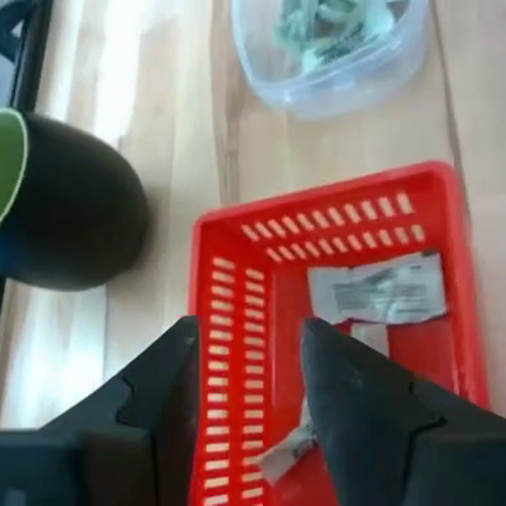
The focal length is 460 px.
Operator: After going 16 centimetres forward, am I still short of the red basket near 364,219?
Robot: no
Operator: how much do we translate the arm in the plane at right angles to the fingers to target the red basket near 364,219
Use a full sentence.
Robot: In its own frame, the gripper should go toward the red basket near 364,219 by 5.5 centimetres to the right and 0.4 centimetres up.
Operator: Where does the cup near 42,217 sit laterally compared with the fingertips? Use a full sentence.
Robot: The side offset from the fingertips to the cup near 42,217 works out to 9.8 centimetres to the left.
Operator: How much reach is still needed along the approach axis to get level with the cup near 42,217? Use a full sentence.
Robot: The forward distance from the fingertips along the gripper's pointing direction to the cup near 42,217 is 13.3 centimetres.
